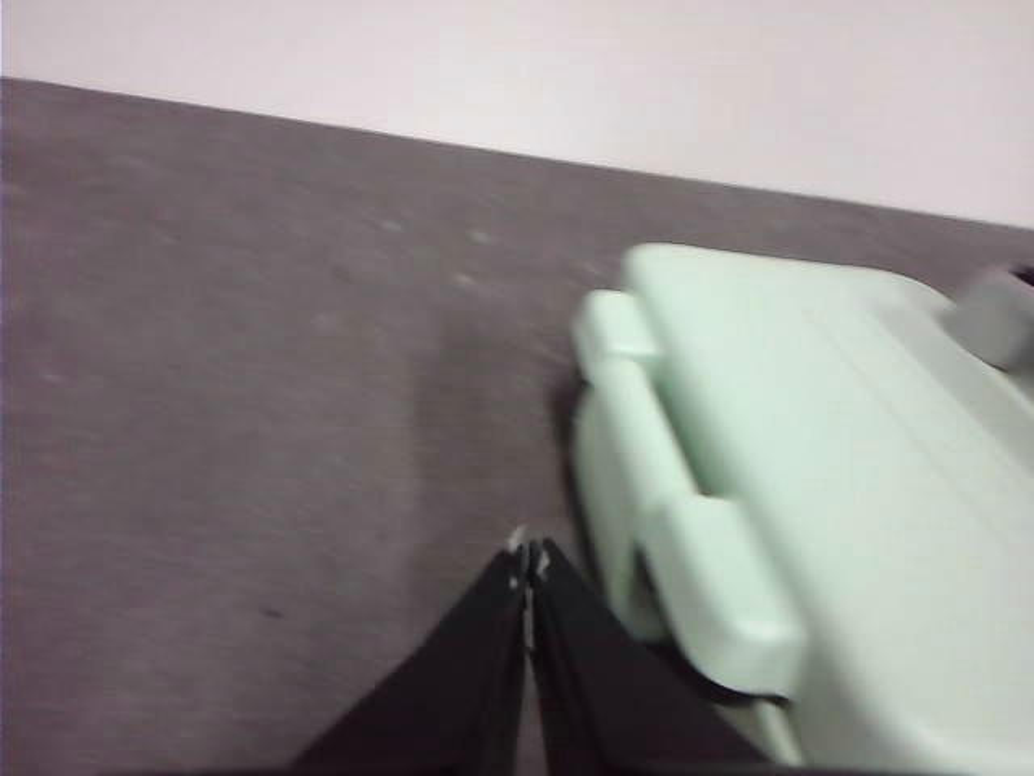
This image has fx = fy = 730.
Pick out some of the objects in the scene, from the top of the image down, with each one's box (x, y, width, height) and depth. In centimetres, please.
gray object: [3, 81, 1031, 695]; 35.0 cm
pale green plastic box: [574, 244, 460, 532]; 22.3 cm

